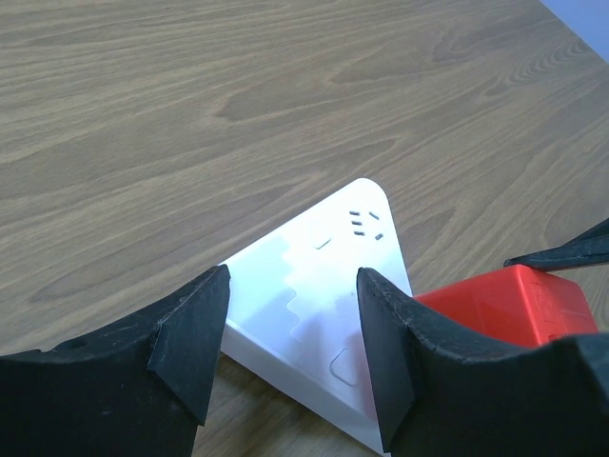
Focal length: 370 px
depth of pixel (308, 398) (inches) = 6.4
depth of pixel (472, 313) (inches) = 5.0
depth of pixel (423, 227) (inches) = 10.6
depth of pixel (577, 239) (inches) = 5.1
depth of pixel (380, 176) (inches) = 11.0
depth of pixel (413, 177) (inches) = 11.4
